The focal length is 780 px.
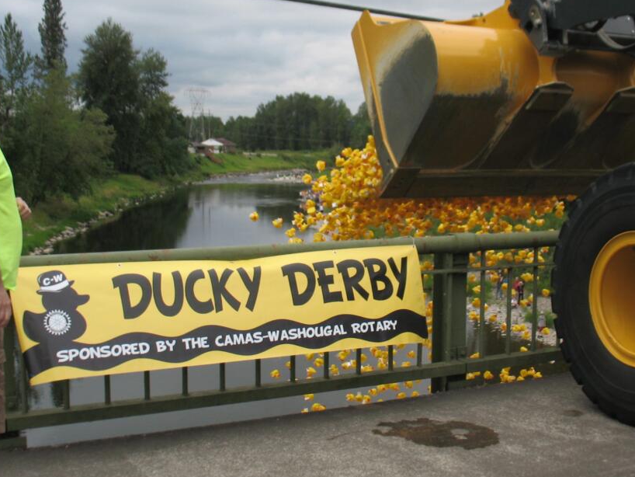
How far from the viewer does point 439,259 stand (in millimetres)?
5132

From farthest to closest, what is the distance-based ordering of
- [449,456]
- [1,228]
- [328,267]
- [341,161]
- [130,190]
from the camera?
[130,190] → [341,161] → [328,267] → [449,456] → [1,228]

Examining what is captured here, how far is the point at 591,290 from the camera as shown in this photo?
4295mm

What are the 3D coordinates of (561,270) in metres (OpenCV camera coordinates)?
(1.42, 0.19, 4.49)

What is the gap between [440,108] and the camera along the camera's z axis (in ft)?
15.5

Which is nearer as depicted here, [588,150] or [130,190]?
[588,150]

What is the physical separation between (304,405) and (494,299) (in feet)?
28.4

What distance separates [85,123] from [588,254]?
5935cm

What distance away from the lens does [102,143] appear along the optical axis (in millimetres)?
58677

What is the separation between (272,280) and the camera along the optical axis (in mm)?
4520

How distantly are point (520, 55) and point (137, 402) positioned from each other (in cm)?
310

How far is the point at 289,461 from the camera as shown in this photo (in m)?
3.85

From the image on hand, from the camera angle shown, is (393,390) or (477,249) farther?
(393,390)

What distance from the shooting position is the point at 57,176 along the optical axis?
178 ft

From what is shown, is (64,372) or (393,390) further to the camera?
(393,390)

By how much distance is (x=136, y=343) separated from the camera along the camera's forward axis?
422cm

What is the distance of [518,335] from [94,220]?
44.0 m

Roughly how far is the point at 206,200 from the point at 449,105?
7026 cm

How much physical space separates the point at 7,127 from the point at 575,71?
5512 cm

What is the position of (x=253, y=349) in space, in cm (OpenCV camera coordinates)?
(-36, 63, 446)

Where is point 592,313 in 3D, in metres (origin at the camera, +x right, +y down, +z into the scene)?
(1.52, 0.41, 4.27)

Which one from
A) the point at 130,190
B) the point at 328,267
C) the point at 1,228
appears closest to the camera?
the point at 1,228

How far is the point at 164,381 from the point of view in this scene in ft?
64.5
